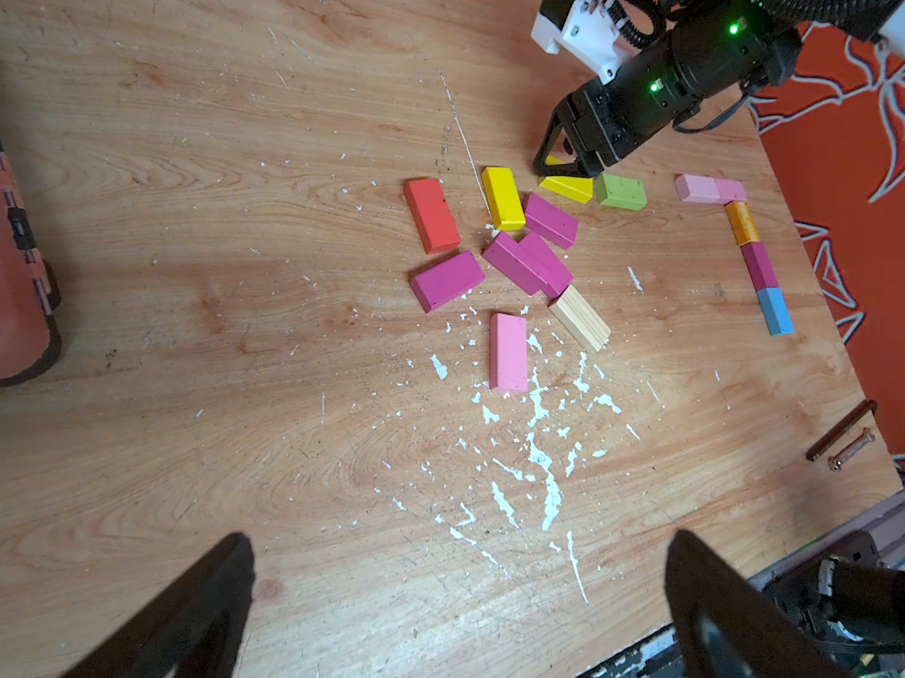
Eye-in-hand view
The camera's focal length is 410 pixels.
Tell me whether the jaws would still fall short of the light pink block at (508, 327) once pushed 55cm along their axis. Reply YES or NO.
NO
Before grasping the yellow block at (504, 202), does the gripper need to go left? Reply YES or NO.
NO
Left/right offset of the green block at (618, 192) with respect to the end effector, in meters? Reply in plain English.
Measured sideways from the fingers, the position of the green block at (618, 192) is 0.177m to the right.
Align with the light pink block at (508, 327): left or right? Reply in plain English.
Measured against the claw, the light pink block at (508, 327) lies right.
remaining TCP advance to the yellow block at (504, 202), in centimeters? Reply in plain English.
Along where the gripper points, the separation between its tips and the yellow block at (504, 202) is 33.2cm.
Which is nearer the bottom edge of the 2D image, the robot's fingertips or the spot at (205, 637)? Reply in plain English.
The spot at (205, 637) is closer to the bottom edge than the robot's fingertips.
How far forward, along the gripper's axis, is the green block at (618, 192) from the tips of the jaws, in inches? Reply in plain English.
The fingertips would come level with the green block at (618, 192) after a forward move of 15.9in.
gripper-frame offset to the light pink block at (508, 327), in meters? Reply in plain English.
Using the gripper's own axes, the move from the fingertips to the light pink block at (508, 327) is 0.042m to the right, 0.076m down and 0.248m forward.
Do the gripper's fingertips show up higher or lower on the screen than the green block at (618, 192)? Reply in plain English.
In the camera image, the gripper's fingertips appear lower than the green block at (618, 192).
